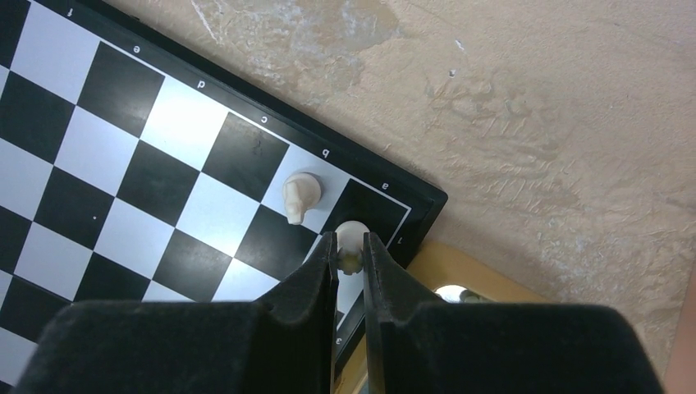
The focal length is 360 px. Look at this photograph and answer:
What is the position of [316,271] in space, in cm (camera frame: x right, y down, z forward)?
(-1.1, 1.9, 9.8)

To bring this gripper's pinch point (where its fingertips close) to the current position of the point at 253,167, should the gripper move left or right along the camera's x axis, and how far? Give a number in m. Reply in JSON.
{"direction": "left", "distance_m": 0.046}

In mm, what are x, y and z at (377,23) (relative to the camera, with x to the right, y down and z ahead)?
(11, -85, 168)

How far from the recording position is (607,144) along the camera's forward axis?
179 mm

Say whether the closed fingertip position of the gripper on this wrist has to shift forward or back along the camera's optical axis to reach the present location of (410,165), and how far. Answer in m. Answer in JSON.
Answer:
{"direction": "forward", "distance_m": 0.032}

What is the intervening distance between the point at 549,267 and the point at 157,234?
20.5 cm

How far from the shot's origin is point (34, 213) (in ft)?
0.565

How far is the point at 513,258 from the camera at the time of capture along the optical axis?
19.2 cm

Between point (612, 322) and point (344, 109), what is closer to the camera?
point (612, 322)

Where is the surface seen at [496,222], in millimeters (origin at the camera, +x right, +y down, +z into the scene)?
(75, 10, 188)

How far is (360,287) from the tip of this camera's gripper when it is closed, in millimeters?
41

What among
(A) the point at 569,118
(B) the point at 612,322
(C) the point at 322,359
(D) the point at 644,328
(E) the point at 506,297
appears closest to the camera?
(B) the point at 612,322

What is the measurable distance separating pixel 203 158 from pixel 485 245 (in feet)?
0.489

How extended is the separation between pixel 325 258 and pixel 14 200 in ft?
0.555

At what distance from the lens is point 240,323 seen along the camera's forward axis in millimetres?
34

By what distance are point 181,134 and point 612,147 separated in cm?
21.1

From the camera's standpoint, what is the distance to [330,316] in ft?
0.292

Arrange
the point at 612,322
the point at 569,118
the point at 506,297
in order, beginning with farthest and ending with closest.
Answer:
the point at 569,118 → the point at 506,297 → the point at 612,322

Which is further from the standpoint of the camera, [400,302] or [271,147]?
[271,147]

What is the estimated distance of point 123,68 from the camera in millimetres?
157

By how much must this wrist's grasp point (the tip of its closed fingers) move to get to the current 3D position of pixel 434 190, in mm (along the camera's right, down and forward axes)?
(39, -21, 19)

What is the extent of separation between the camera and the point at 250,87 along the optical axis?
0.526 ft

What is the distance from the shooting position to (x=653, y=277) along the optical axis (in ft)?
0.635

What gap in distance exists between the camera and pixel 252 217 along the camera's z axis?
0.563 ft

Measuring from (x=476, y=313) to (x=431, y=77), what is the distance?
159mm

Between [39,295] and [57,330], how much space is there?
0.670 ft
